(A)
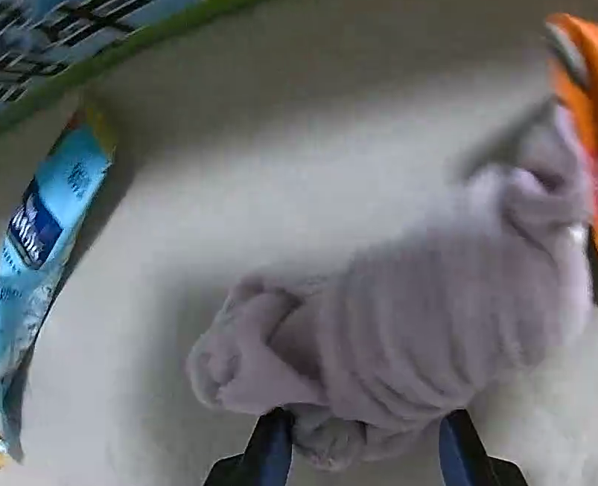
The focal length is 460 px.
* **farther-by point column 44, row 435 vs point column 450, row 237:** 52 millimeters
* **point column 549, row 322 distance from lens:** 72 millimeters
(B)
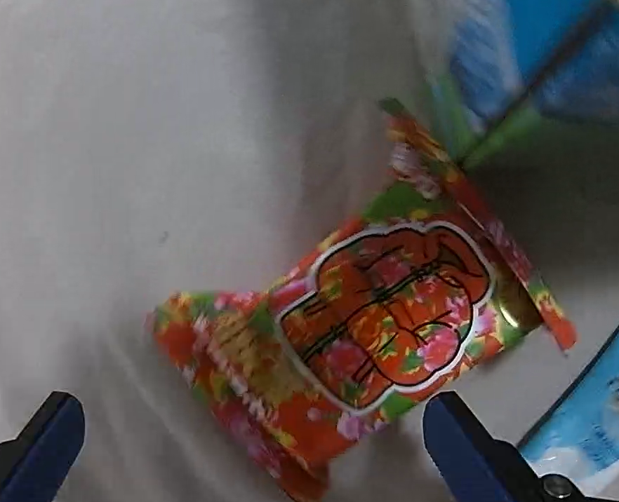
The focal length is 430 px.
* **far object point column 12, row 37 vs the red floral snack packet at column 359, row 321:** point column 12, row 37
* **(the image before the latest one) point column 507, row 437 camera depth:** 90 millimeters
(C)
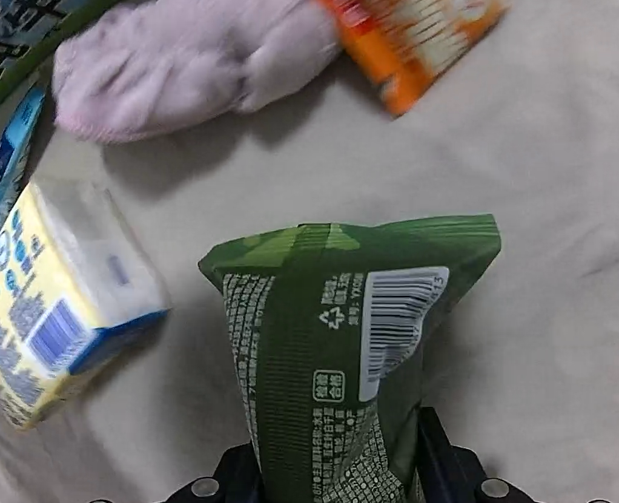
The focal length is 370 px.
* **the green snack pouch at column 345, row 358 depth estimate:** 69 millimeters
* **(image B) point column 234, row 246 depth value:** 158 millimeters
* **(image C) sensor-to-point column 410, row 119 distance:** 141 millimeters
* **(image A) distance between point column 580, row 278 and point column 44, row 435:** 163 millimeters
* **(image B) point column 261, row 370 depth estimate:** 143 millimeters
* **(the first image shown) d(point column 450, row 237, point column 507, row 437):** 50 millimeters
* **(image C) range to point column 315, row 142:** 149 millimeters
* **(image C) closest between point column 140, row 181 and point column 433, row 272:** point column 433, row 272
